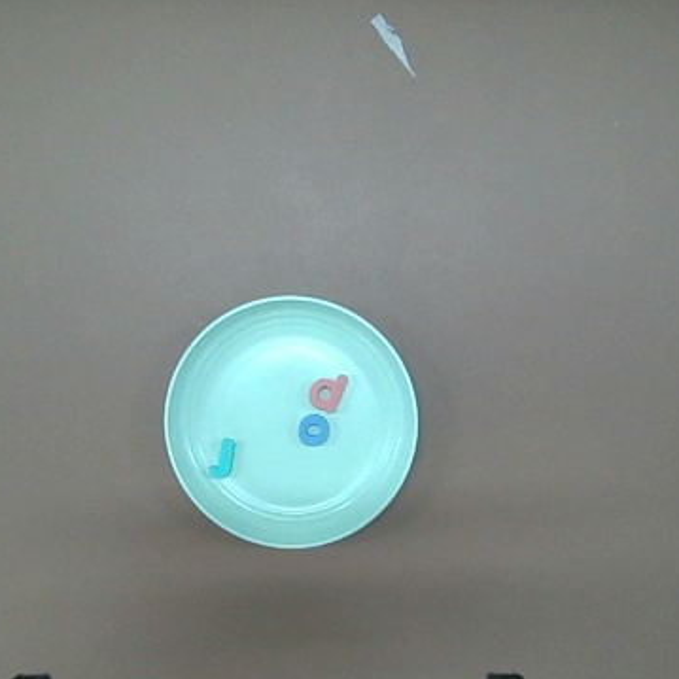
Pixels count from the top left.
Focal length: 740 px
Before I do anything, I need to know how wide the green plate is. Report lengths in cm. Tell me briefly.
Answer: Close to 20 centimetres.
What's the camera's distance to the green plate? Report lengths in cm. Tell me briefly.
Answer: I'd say 59 centimetres.
